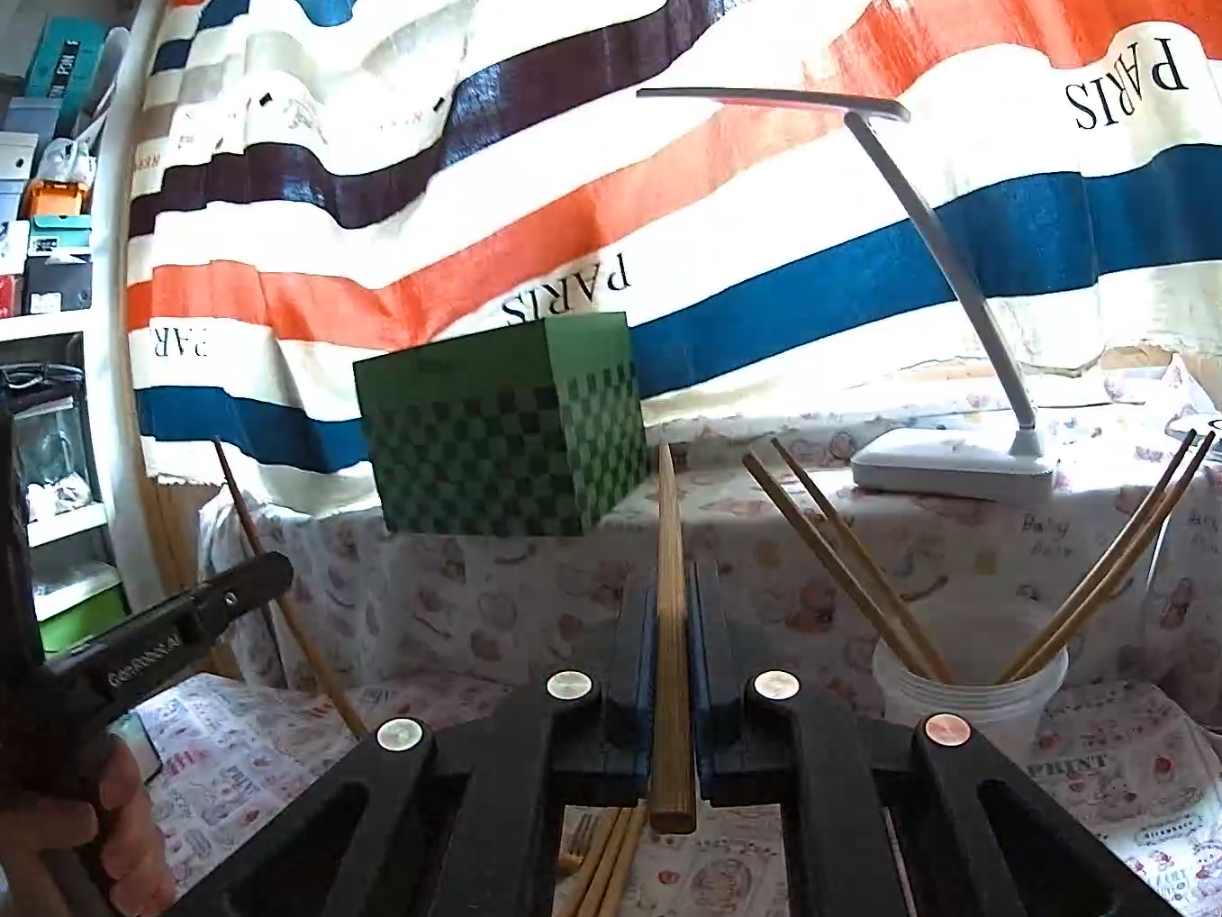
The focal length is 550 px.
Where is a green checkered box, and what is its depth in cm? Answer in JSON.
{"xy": [497, 432], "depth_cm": 32.7}
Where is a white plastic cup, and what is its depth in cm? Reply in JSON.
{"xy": [977, 636], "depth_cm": 25.1}
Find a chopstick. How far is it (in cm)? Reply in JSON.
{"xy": [892, 603], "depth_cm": 25.4}
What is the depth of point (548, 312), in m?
0.473
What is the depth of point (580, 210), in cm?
44.1
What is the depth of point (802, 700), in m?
0.070
